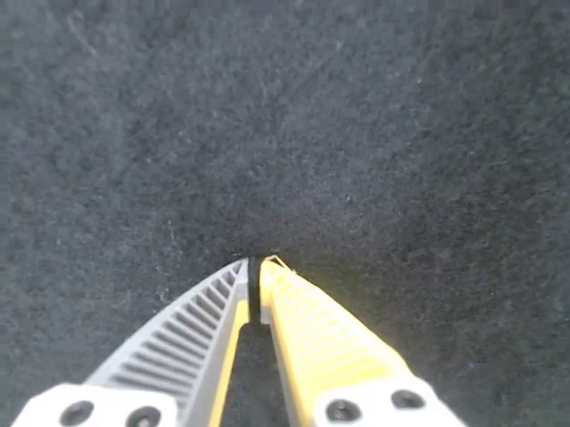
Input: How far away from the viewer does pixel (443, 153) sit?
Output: 9.9 centimetres.
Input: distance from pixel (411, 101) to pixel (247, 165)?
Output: 4.1 centimetres.
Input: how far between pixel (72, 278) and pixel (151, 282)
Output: 2.2 centimetres.
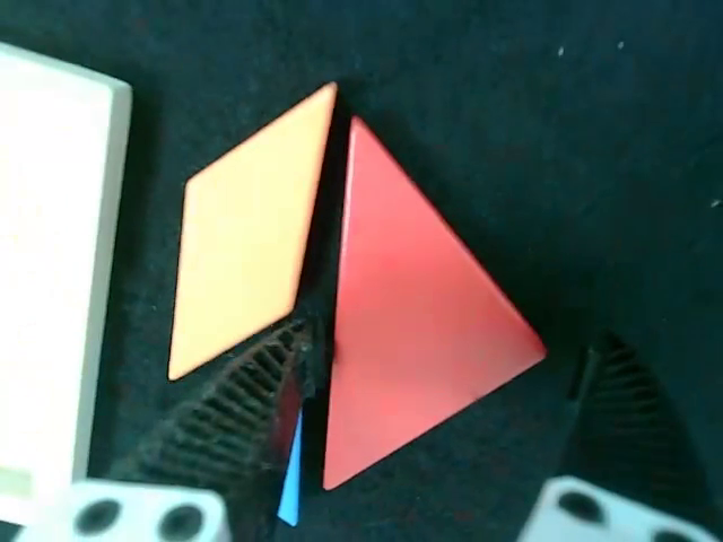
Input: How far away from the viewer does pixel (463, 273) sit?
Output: 11.3 centimetres.
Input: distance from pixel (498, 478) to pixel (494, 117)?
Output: 9.7 centimetres.
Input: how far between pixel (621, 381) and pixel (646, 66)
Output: 6.2 centimetres.
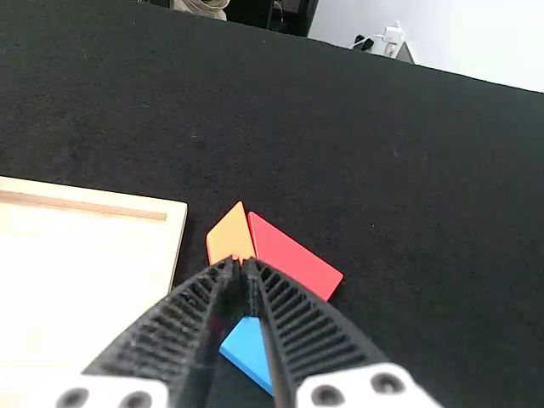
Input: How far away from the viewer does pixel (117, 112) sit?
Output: 27.3 centimetres.
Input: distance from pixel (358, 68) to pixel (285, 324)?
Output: 32.0 centimetres.
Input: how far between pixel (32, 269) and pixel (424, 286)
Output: 21.4 centimetres.
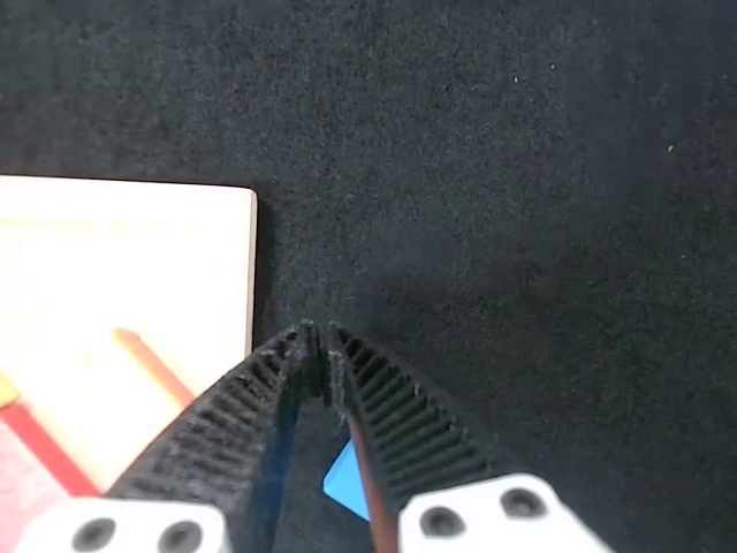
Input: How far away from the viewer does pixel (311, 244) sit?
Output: 14.9 centimetres.
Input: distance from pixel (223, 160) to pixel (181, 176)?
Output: 1.3 centimetres.
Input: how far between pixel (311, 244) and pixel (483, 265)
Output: 4.9 centimetres.
